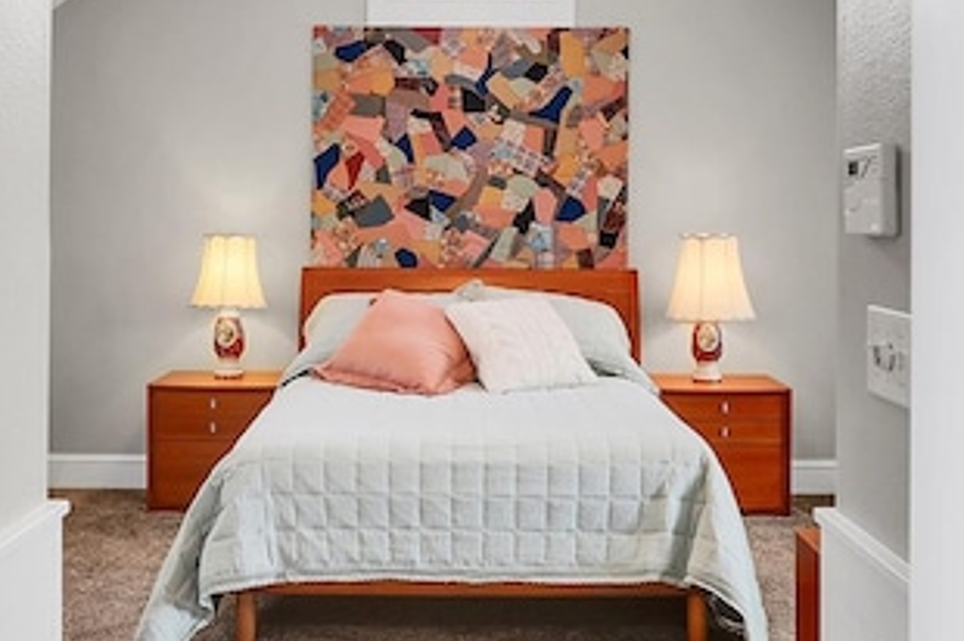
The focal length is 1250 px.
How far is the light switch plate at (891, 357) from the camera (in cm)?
147.9
